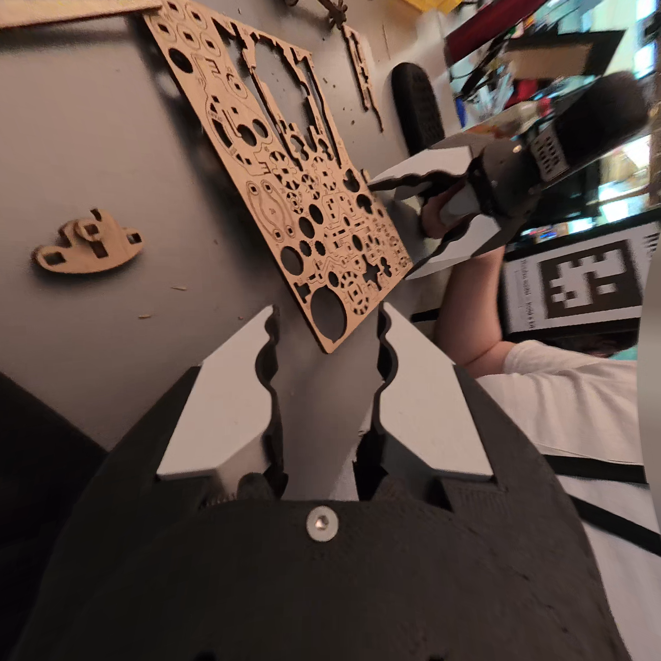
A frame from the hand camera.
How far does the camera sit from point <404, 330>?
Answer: 109 millimetres.
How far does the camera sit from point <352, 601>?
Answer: 42 millimetres.
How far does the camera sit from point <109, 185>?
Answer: 103 millimetres.
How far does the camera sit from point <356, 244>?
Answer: 207 millimetres.
